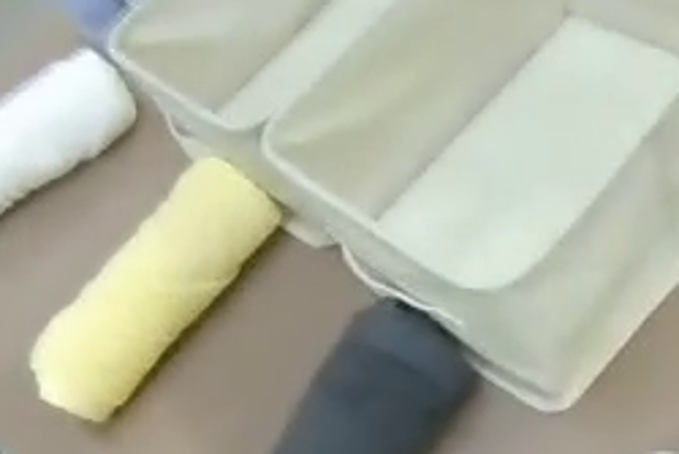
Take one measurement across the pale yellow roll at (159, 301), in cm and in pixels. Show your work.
Physical size ≈ 7.4 cm
Edge pixels: (112, 260), (188, 326)
Size in pixels = √((188 - 112)² + (326 - 260)²) = 101 px
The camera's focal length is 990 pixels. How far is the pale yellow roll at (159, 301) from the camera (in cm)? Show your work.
Depth = focal length · physical size / size in pixels = 990 · 7.4 / 101 = 72.5 cm
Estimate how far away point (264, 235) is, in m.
0.739
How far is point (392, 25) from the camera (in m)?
0.648
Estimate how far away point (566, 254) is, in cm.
49.8
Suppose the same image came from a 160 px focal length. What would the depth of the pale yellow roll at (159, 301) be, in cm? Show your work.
Depth = focal length · physical size / size in pixels = 160 · 7.4 / 101 = 11.7 cm
